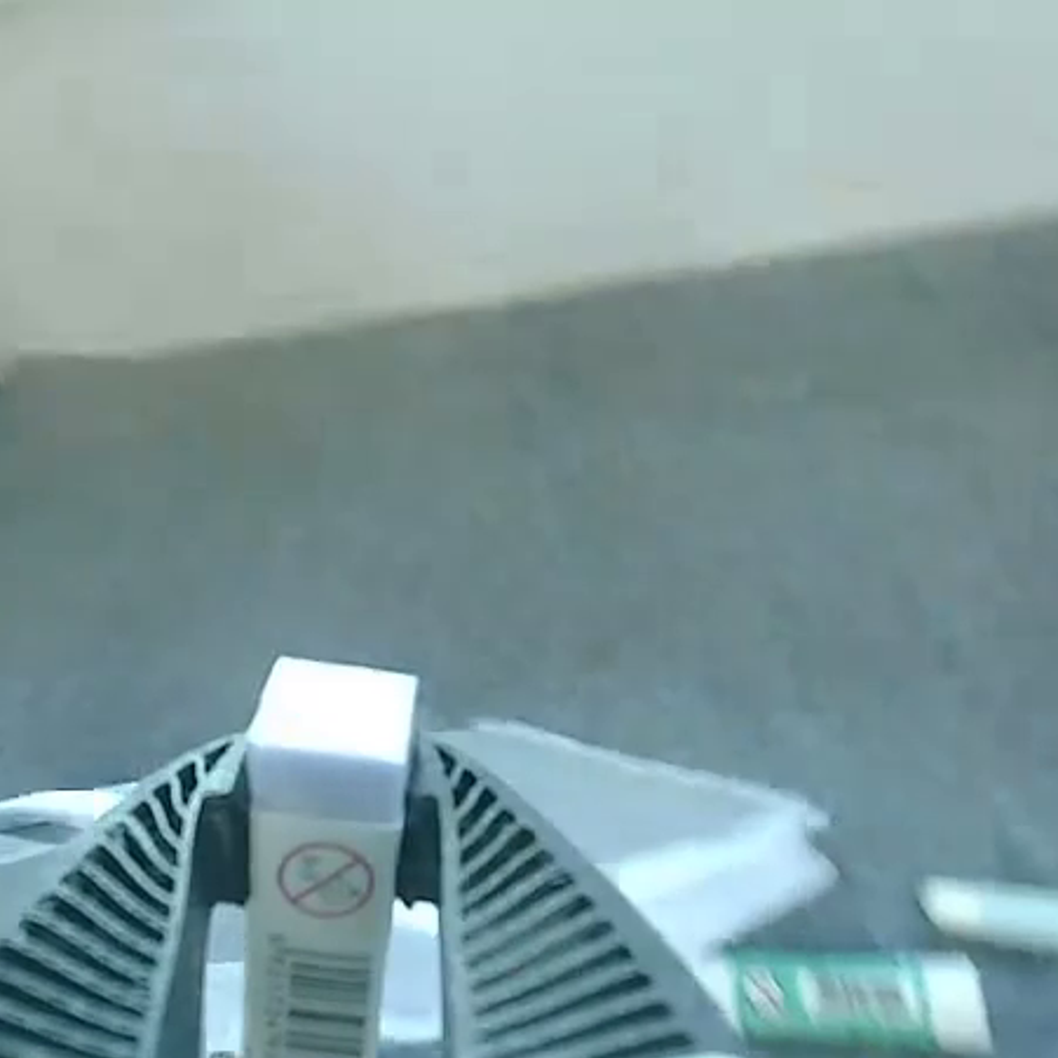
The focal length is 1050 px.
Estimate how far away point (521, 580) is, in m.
0.436
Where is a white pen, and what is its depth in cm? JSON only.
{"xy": [1016, 916], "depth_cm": 27.8}
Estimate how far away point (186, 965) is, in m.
0.097
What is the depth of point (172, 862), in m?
0.110
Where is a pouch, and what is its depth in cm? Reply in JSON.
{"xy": [639, 810], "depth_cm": 35.0}
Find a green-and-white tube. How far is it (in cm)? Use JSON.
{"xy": [855, 995], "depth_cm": 27.4}
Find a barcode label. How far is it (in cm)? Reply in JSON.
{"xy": [320, 1014], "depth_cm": 13.4}
